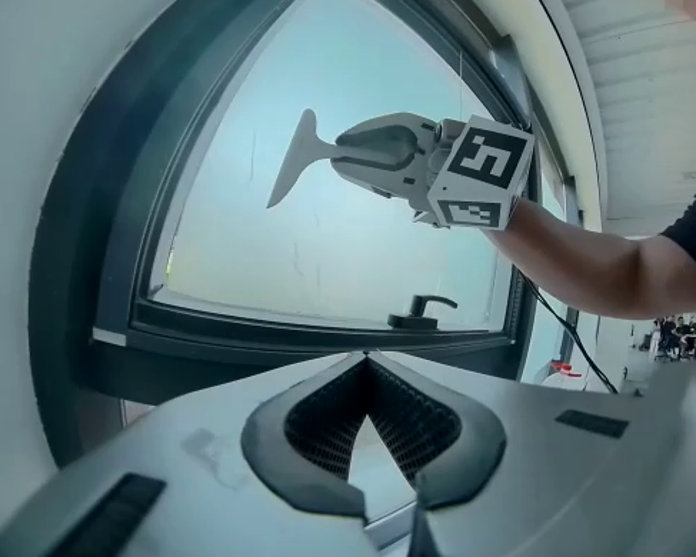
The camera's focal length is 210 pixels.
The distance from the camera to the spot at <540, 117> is 93.4 centimeters.
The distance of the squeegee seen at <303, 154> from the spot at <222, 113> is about 12.2 centimeters.
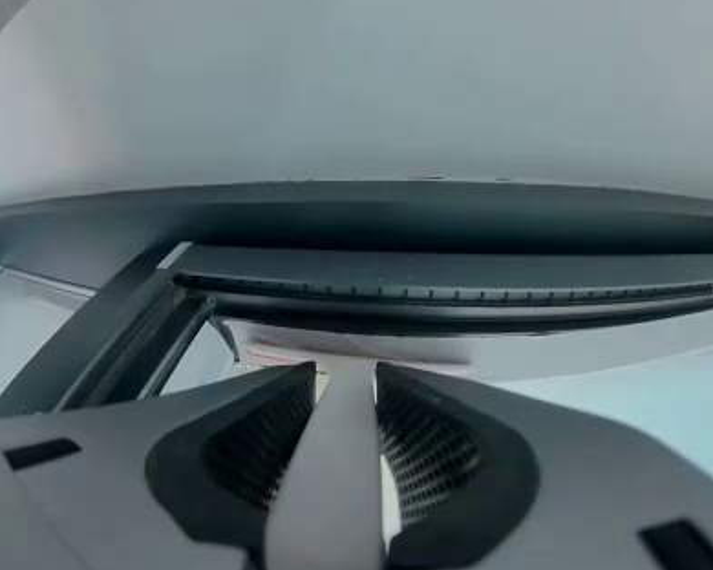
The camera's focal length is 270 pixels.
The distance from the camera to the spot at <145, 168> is 21.4 centimeters.
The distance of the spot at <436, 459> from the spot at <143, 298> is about 17.8 centimeters.
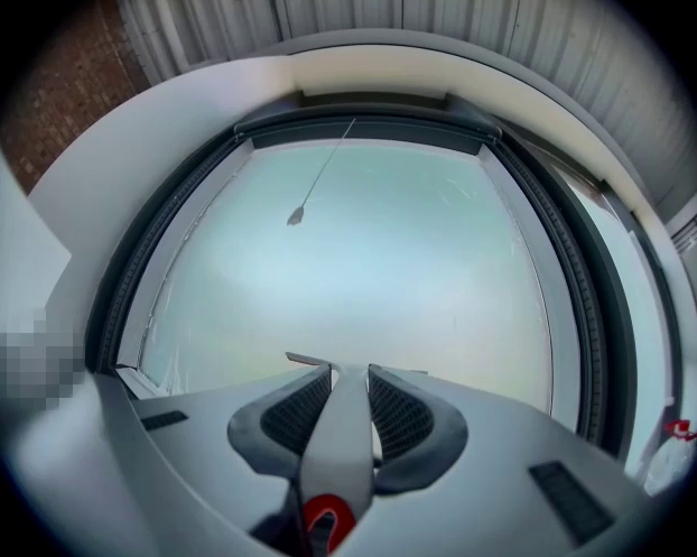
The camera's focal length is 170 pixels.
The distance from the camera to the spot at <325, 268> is 24.6 centimeters.
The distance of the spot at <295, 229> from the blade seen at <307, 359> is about 21.4 centimeters.
